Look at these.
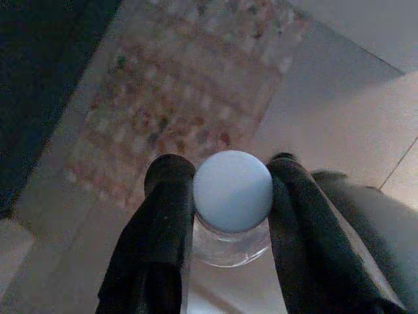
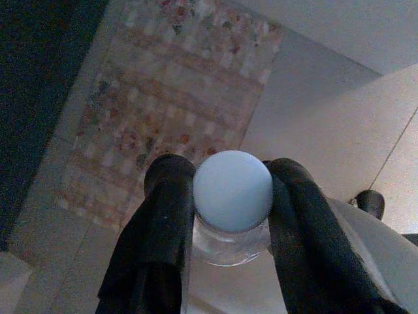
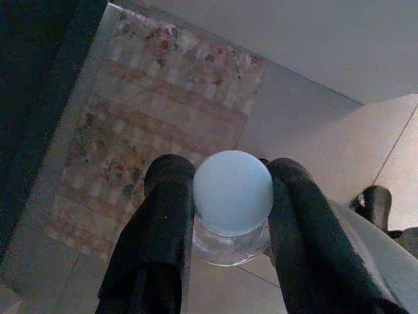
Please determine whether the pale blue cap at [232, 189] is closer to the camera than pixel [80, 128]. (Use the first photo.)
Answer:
Yes.
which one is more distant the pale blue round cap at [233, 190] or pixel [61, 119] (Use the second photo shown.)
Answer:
Pixel [61, 119] is deeper.
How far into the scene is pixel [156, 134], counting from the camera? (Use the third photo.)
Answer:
Close to 70.3 centimetres.
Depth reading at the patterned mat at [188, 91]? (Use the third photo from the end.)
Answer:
Close to 68.8 centimetres.
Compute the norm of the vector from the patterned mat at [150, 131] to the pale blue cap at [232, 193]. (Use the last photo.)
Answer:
My estimate is 64.4 centimetres.
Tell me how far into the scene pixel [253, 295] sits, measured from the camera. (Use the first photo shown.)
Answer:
It's about 71.3 centimetres away.
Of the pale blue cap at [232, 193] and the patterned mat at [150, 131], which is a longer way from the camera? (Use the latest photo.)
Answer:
That's the patterned mat.
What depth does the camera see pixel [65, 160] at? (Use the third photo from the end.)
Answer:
Looks like 72.3 centimetres.
